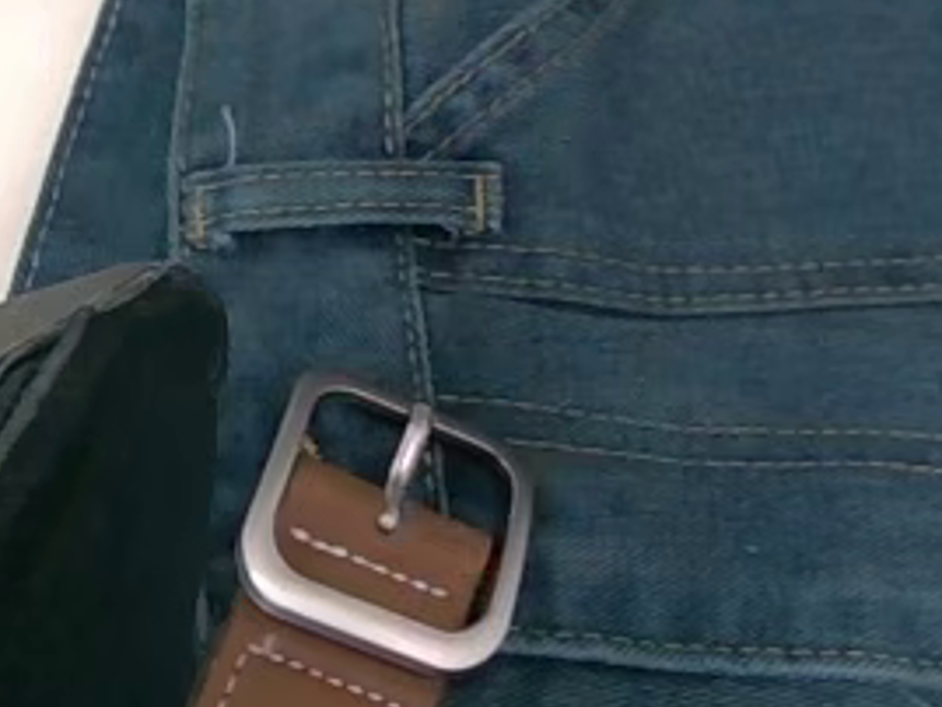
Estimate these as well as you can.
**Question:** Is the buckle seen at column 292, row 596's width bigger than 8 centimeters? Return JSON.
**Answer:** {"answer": false}

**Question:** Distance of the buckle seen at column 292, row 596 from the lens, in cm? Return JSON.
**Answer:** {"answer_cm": 18.2}

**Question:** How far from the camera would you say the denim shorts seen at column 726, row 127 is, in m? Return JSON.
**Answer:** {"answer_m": 0.261}

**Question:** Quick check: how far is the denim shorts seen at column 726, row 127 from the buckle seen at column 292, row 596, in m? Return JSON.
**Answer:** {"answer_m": 0.121}

